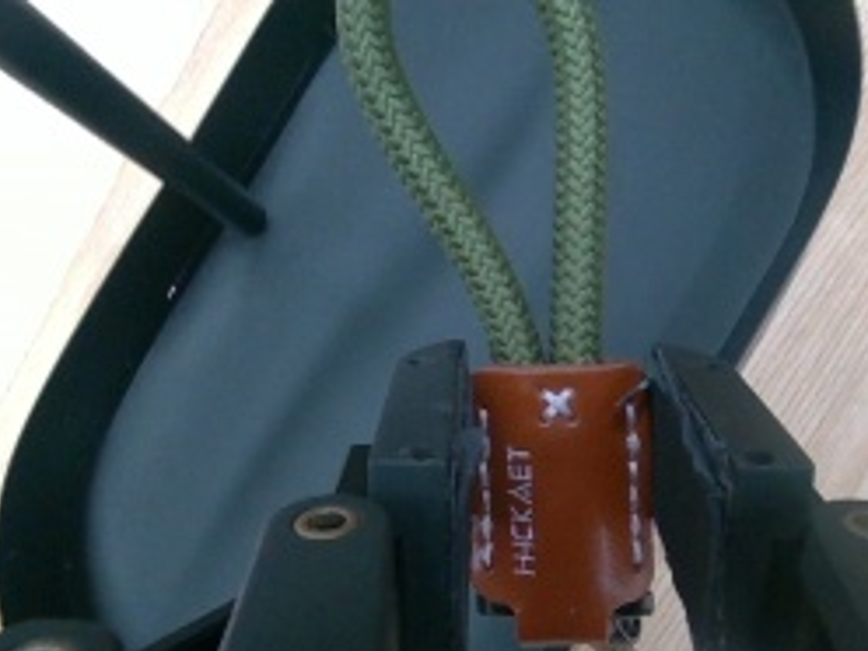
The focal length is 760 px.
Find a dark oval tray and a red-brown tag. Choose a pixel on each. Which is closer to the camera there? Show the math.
Dark oval tray: pixel (208, 404), depth ≈ 23.0 cm
Red-brown tag: pixel (565, 561), depth ≈ 10.2 cm
Comparison: 10.2 < 23.0
Closer: red-brown tag
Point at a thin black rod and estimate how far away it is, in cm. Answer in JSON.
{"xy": [1, 36], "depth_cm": 11.9}
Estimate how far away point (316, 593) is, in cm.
6.7
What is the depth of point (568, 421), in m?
0.100
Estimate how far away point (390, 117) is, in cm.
10.3
